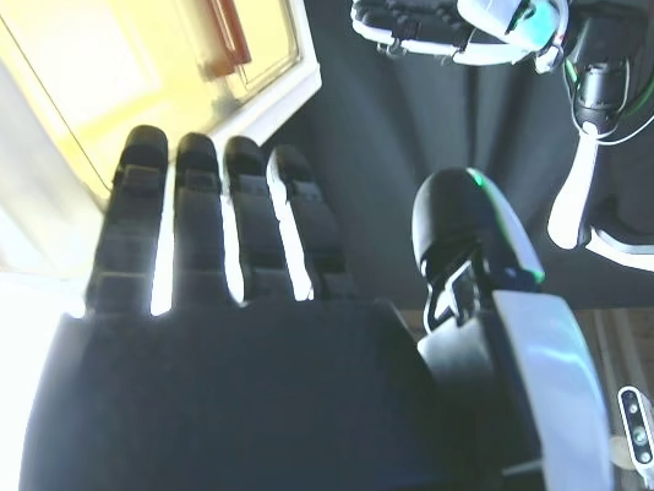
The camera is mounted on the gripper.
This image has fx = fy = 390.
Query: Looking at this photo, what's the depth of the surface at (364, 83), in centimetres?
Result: Close to 73.6 cm.
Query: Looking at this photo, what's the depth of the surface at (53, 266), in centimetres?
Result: Close to 13.7 cm.
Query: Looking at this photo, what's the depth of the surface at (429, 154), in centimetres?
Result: Close to 79.3 cm.
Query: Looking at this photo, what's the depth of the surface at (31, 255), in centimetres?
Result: Close to 13.6 cm.
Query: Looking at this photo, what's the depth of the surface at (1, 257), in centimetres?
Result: Close to 14.3 cm.
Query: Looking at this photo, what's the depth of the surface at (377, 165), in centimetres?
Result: Close to 82.2 cm.
